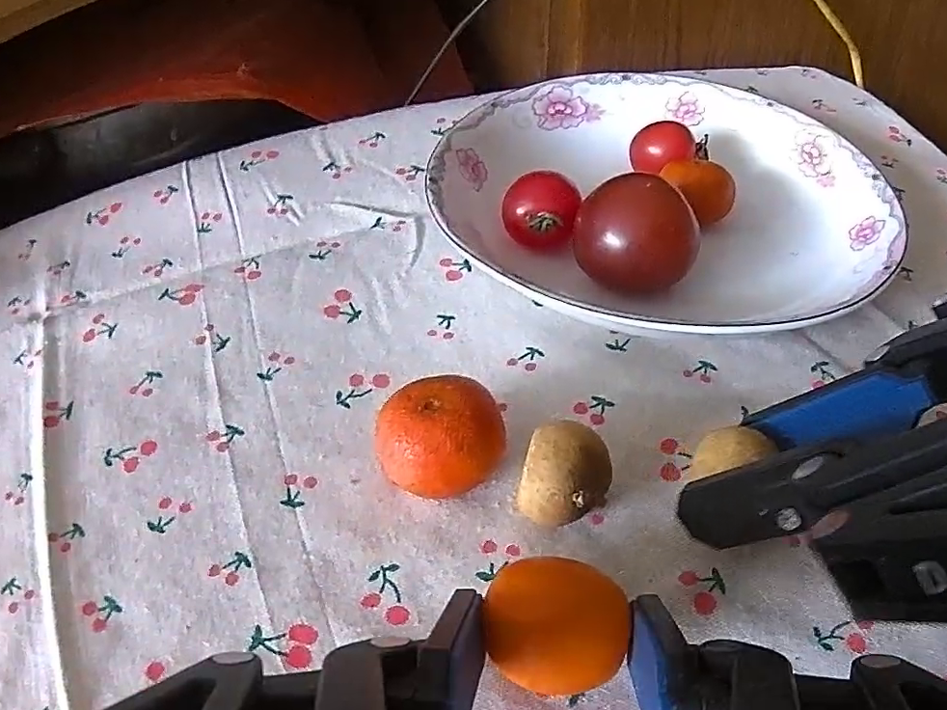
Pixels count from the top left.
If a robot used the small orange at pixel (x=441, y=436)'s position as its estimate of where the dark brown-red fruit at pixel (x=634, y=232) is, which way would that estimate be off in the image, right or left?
left
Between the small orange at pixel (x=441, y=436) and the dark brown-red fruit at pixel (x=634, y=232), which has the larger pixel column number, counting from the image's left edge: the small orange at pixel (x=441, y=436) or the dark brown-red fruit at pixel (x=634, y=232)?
the dark brown-red fruit
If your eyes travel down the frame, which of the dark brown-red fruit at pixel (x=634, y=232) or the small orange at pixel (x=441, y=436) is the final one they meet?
the small orange
